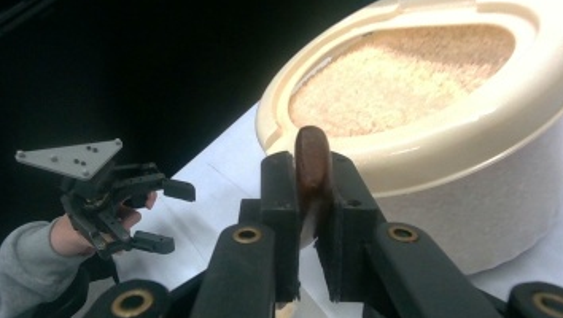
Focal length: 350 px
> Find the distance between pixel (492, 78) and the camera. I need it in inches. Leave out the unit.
6.5
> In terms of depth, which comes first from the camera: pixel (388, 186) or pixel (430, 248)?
pixel (430, 248)
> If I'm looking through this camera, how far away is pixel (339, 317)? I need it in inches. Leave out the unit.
10.8
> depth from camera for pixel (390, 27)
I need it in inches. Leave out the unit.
10.5
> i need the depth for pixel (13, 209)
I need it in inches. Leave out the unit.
40.2
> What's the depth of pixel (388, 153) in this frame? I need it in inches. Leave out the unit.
6.4
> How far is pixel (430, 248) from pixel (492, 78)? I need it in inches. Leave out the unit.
5.2
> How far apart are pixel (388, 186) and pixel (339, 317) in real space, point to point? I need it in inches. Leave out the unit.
6.1
